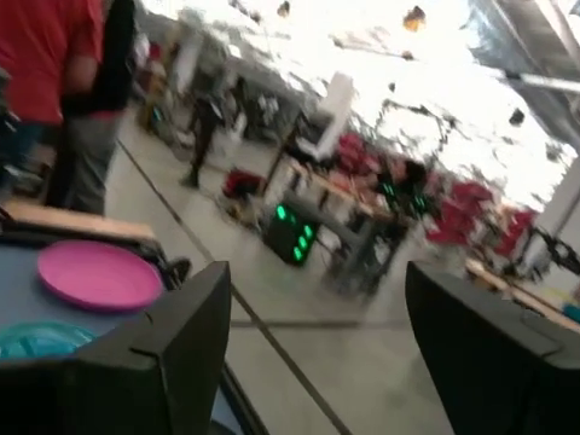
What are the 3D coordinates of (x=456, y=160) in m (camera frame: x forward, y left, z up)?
(4.848, -2.033, 0.703)

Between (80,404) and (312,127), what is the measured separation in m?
4.48

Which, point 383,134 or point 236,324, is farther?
point 383,134

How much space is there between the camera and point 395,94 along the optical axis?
5062 millimetres

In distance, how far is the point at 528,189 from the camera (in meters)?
4.68

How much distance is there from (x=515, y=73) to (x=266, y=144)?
123.99 inches

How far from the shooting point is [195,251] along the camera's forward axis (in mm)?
3380

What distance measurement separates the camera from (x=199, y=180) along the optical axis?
17.345 feet

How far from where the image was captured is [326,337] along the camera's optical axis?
290.6 cm

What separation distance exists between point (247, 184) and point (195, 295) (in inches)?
191.75

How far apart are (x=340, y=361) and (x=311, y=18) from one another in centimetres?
452.2

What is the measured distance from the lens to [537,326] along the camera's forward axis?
0.223 feet

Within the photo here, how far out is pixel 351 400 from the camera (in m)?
2.29

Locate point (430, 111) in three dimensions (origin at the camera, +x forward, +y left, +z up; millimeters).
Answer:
(4634, -1646, 1238)

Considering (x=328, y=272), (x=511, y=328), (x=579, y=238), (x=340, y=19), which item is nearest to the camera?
(x=511, y=328)

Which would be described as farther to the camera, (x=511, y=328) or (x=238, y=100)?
(x=238, y=100)

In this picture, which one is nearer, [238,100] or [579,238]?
[579,238]

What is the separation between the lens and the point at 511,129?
4652 mm

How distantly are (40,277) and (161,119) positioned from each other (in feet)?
17.96

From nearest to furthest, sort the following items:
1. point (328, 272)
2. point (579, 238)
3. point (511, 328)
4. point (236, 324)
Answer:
point (511, 328) → point (236, 324) → point (579, 238) → point (328, 272)

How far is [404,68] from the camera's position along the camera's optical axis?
16.177 ft

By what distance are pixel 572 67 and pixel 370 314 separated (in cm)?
317.6

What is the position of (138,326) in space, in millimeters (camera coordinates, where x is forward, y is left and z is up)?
(68, 26, -19)
